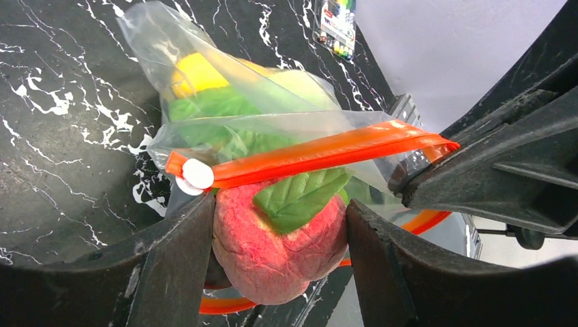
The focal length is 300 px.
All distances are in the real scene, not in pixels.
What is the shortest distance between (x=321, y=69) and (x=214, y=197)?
1.403 ft

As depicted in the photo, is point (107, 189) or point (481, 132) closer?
point (481, 132)

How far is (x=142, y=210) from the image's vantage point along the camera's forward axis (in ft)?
1.016

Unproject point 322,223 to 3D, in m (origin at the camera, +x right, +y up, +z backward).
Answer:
(0.016, -0.025, -0.127)

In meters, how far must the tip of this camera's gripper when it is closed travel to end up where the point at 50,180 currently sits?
0.239

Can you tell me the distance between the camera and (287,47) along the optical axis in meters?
0.470

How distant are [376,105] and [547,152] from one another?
523 millimetres

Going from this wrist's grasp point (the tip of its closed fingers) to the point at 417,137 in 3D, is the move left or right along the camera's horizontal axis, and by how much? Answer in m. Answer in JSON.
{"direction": "right", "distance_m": 0.050}

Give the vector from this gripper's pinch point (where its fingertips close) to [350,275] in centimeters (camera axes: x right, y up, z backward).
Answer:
(11.8, -17.1, -35.9)

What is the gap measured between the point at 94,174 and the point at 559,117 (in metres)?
0.337

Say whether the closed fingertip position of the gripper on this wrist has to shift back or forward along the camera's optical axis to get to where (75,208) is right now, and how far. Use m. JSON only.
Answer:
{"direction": "forward", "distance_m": 0.124}

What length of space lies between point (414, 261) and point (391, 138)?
5.1cm

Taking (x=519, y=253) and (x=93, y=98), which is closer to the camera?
(x=93, y=98)

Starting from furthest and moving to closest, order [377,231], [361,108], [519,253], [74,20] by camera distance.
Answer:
1. [519,253]
2. [361,108]
3. [74,20]
4. [377,231]

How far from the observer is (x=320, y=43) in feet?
1.712

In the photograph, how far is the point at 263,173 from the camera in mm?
124

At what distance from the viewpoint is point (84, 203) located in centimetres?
27.8

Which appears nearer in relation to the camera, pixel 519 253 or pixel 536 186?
pixel 536 186

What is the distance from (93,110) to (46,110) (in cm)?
3.8

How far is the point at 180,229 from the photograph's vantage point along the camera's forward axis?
0.328 feet

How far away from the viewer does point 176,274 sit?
0.095m

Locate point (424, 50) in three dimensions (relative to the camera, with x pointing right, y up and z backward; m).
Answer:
(0.291, 0.241, -0.605)

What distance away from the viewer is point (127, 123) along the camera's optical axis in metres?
0.309

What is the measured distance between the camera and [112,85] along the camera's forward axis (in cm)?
30.4

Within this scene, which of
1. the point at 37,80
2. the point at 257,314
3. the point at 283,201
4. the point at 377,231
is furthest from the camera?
the point at 257,314

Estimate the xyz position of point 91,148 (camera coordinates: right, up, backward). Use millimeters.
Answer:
(-188, 18, -286)
